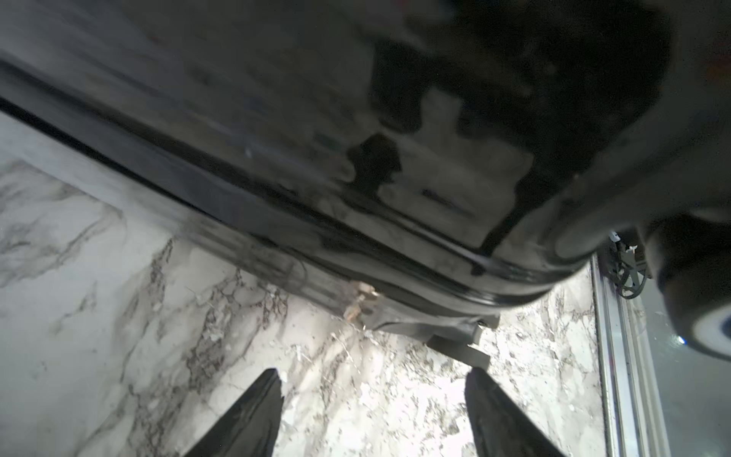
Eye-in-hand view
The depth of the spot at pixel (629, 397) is 31.9 centimeters.
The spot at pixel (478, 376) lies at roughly 8.6 centimeters from the camera.
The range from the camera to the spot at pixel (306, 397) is 19.8 centimeters.
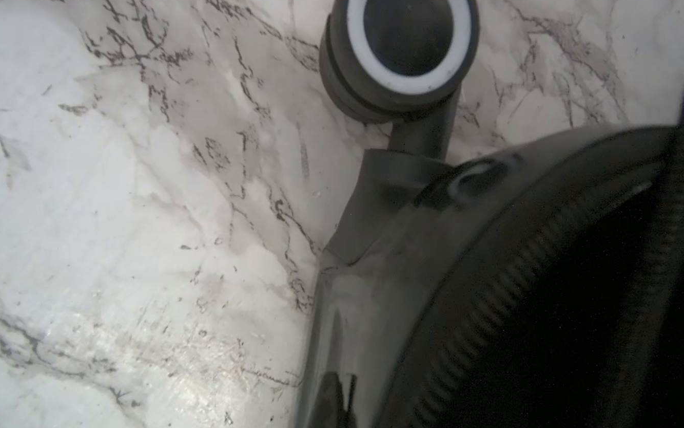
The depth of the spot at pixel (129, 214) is 14.4 centimeters.
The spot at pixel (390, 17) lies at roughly 11.8 centimeters from the camera.
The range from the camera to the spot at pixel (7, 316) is 13.7 centimeters.
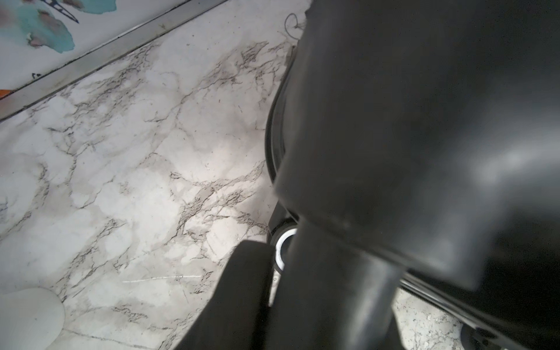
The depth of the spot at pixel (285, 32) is 26.4 centimeters.
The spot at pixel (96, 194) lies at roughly 23.4 centimeters from the camera.
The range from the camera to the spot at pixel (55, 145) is 23.3 centimeters.
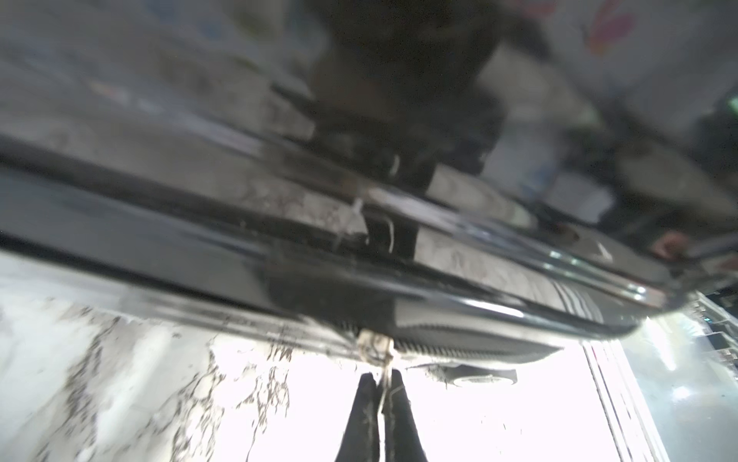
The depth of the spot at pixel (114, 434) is 12.5 centimeters.
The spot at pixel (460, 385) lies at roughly 23.2 centimeters from the camera.
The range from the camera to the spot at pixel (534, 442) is 23.8 centimeters.
